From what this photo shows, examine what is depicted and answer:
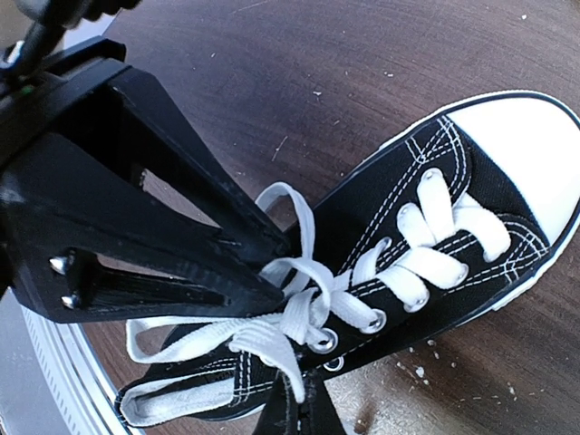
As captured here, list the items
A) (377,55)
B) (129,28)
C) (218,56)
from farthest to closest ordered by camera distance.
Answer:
1. (129,28)
2. (218,56)
3. (377,55)

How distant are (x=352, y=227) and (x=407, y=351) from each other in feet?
0.222

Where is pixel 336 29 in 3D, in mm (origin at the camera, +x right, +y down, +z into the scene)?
(31, -135, 193)

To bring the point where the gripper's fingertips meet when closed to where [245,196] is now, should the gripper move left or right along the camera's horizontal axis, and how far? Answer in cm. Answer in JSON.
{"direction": "left", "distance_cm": 1.7}

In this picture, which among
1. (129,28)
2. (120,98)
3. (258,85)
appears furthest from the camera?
(129,28)

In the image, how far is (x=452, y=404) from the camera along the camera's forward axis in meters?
0.116

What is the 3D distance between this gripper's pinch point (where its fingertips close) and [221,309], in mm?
35

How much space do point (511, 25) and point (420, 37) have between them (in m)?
0.067

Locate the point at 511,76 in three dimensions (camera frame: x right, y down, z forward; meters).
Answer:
(0.127, -0.081, 0.136)

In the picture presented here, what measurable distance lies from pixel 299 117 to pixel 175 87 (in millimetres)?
142

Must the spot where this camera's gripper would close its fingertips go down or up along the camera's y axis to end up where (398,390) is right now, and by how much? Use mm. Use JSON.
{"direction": "down", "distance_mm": 31}

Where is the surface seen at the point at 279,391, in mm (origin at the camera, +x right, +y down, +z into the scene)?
(-4, 48, 75)

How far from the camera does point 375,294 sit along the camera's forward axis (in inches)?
3.61

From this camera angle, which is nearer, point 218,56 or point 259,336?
point 259,336

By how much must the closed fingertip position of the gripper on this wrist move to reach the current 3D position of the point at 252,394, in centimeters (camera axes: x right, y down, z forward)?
(-1.7, 1.3, 0.9)

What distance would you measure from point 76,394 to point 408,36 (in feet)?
1.418

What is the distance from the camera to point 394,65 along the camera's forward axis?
16.9cm

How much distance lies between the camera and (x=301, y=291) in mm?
98

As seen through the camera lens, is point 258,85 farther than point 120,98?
Yes

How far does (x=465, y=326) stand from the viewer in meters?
0.124

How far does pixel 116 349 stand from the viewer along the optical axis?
21.3 centimetres

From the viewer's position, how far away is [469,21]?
15.3 cm

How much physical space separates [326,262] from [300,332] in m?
0.047

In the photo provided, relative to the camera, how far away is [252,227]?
0.322 ft

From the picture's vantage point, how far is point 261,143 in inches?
7.67

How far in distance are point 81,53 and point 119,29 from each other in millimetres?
438

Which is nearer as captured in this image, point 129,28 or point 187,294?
point 187,294
